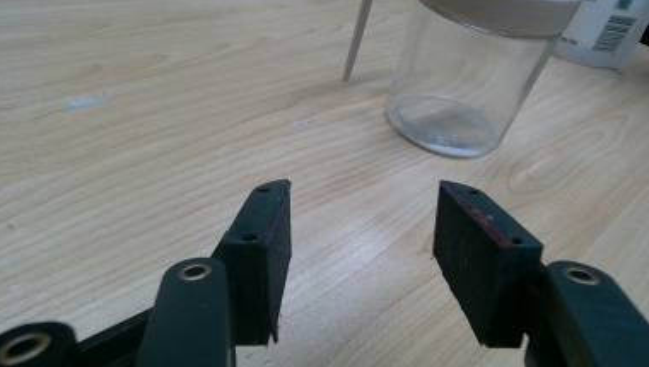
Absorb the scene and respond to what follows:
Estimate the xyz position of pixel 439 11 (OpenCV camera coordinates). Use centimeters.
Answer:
(5.6, -8.4, 18.1)

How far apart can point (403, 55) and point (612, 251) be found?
15.1 cm

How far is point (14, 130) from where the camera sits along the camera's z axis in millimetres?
189

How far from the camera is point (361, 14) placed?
0.201m

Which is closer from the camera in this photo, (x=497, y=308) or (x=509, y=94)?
(x=497, y=308)

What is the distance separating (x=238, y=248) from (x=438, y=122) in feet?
0.557

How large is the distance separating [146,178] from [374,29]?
266 millimetres

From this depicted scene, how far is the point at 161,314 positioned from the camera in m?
0.055

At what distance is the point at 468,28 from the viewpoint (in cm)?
17.6

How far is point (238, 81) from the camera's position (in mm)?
253

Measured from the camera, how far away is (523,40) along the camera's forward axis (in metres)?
0.173

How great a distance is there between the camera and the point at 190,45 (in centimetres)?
28.1

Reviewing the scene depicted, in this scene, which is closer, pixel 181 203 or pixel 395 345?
pixel 395 345

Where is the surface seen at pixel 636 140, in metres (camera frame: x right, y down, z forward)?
(0.231, -0.032, 0.271)

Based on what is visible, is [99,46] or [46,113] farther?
[99,46]

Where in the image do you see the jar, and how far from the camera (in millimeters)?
[468, 79], 192 millimeters

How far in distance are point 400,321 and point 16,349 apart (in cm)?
12.0

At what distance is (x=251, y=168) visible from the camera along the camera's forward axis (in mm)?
193
